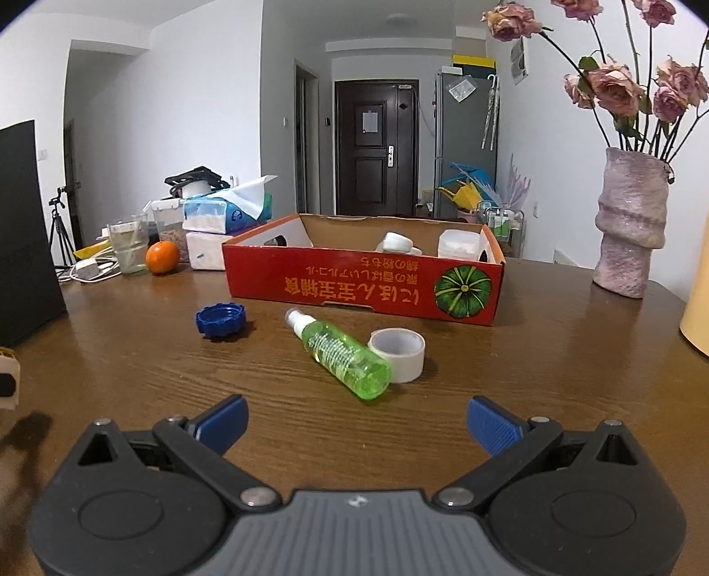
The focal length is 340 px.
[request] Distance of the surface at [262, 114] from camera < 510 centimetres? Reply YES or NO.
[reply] YES
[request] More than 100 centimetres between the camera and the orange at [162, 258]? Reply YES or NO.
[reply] NO
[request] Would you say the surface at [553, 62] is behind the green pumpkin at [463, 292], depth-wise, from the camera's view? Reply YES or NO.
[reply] YES
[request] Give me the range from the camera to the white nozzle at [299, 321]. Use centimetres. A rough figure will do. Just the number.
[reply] 30
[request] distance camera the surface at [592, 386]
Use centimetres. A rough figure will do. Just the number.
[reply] 23
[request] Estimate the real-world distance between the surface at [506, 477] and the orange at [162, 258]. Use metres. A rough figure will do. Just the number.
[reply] 0.59
